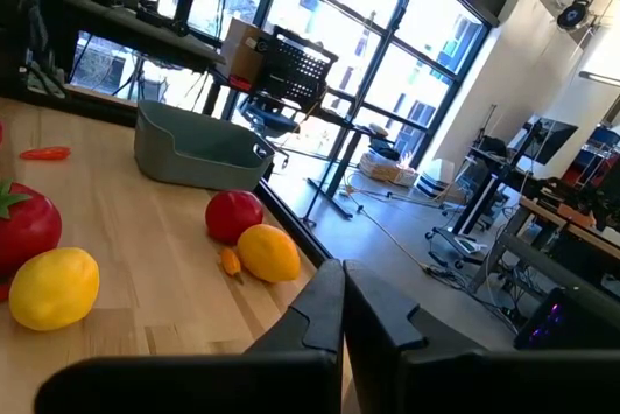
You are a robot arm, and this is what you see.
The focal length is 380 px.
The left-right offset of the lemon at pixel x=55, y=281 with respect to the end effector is 17.8 centimeters left.
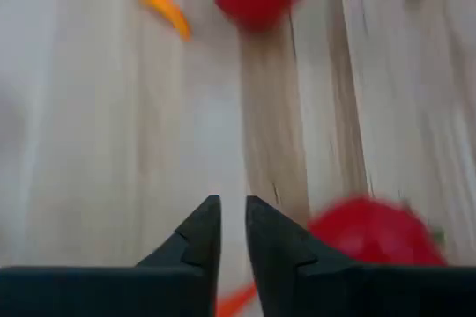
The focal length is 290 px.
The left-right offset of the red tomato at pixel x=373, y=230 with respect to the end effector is 6.6 centimeters right.
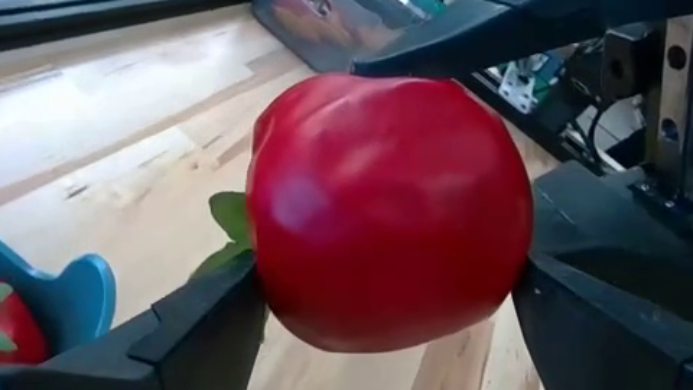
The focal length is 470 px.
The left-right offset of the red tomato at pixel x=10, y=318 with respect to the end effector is 11.3 centimeters left.
